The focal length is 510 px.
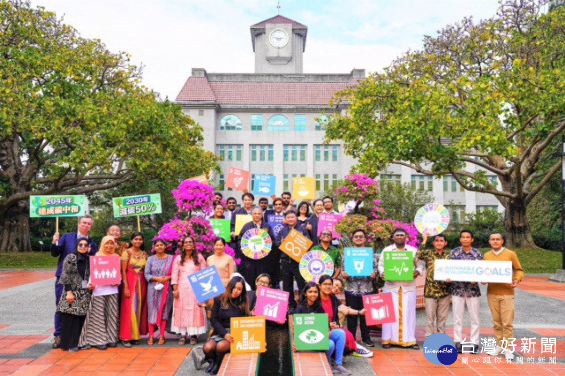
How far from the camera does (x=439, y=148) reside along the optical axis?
1827 centimetres

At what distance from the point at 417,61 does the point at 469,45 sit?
2.20 meters

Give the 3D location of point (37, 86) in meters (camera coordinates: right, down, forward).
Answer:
(-9.57, -3.98, 20.09)

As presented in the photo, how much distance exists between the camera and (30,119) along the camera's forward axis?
63.3ft

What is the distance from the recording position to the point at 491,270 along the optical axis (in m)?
6.98

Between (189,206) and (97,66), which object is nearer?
(189,206)

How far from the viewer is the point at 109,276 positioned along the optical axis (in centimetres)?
746

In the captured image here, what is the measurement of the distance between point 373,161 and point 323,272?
1185cm

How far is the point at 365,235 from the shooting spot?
340 inches

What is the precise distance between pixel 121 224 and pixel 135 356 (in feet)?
103

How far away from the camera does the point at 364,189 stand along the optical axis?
958 centimetres

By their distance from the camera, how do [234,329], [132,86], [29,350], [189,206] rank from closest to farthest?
[234,329], [29,350], [189,206], [132,86]

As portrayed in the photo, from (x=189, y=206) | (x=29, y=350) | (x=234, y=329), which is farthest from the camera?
(x=189, y=206)

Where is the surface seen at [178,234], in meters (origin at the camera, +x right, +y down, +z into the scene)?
(-1.64, 0.73, 8.05)

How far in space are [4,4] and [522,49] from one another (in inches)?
821

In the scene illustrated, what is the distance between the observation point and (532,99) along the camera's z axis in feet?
57.9

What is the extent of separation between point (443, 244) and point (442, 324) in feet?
3.91

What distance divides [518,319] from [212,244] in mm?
6135

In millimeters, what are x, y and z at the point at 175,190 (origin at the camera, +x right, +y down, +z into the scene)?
(-1908, 42, 9148)

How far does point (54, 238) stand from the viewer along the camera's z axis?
7805mm

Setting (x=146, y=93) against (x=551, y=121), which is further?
(x=146, y=93)

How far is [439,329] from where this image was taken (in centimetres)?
767

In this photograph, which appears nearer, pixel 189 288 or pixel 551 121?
pixel 189 288
